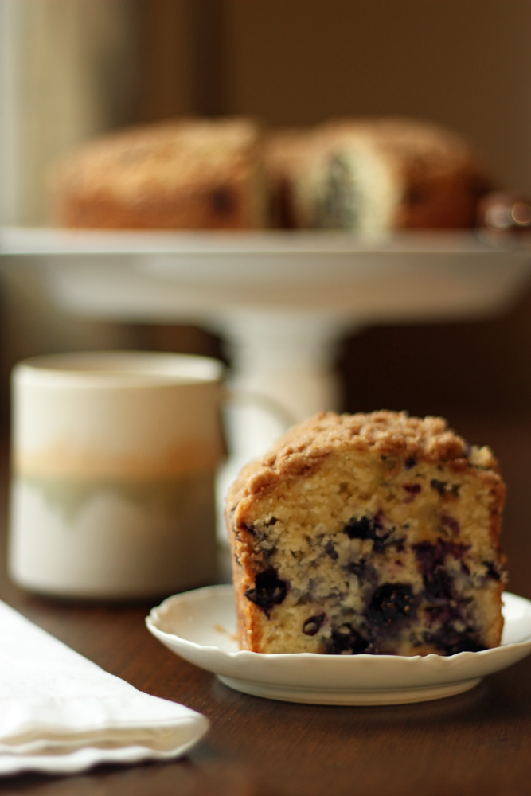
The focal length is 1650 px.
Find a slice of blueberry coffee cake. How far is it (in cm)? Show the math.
Pixel: (368, 540)
Edges: (232, 547), (499, 532)
Size in pixels = √((499 − 232)² + (547 − 532)²) = 267 px
Actual size ≈ 8.5 cm
Distance = focal length × actual size / size in pixels = 1650 × 8.5 / 267 = 52.5 cm
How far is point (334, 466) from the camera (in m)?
0.52
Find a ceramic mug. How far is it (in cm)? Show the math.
Pixel: (115, 473)
Edges: (99, 597), (130, 353)
Size in pixels = √((130 − 99)² + (597 − 353)²) = 246 px
Actual size ≈ 9.5 cm
Distance = focal length × actual size / size in pixels = 1650 × 9.5 / 246 = 63.7 cm
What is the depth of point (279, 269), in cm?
80.6
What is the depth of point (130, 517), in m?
0.64
